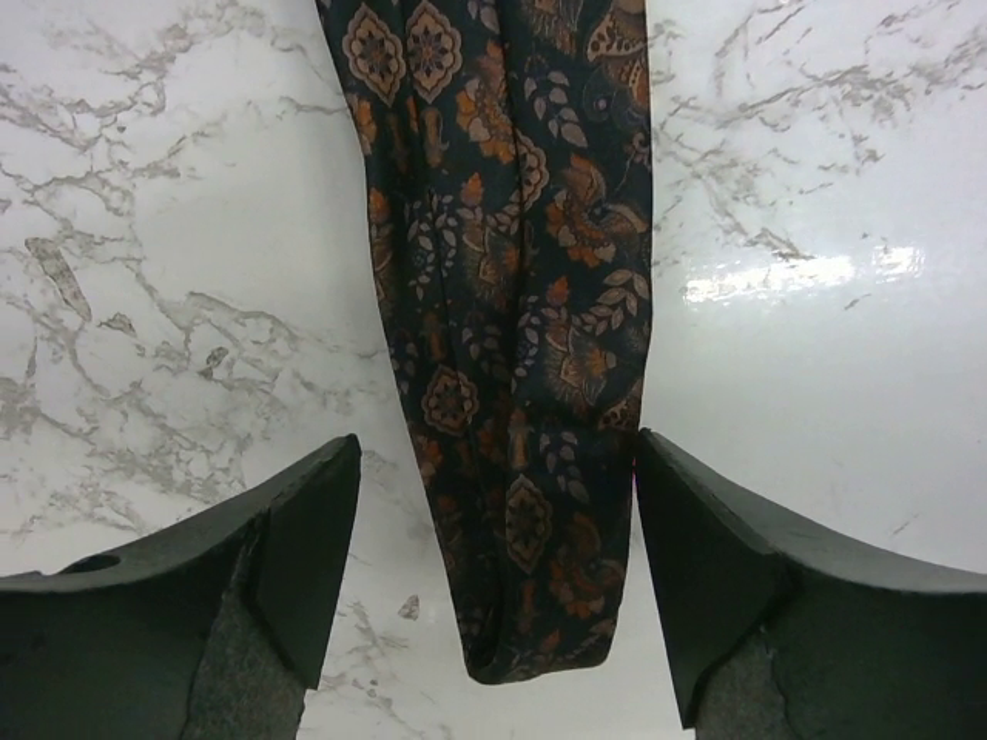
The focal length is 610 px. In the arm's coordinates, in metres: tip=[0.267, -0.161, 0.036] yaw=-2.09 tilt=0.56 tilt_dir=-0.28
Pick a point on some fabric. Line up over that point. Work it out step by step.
Fabric: pixel (498, 108)
Where the gripper would land: (505, 420)
Offset right in the picture ≈ -0.001 m
Offset up in the picture ≈ 0.079 m
Picture right, in the arm's axes = (cos(yaw), sin(yaw)) = (cos(-2.09), sin(-2.09)) = (-0.496, -0.868)
Picture up, in the arm's axes = (-sin(yaw), cos(yaw)) = (0.868, -0.496)
Move = offset right × picture right + offset up × picture up = -0.001 × (-0.496, -0.868) + 0.079 × (0.868, -0.496) = (0.069, -0.038) m
New position = tip + move = (0.267, -0.161) + (0.069, -0.038) = (0.336, -0.199) m
Length of the move = √(0.069² + (-0.038)²) = 0.079 m
Lined up to begin with (within 0.02 m)? 0.079 ≥ 0.02, so no
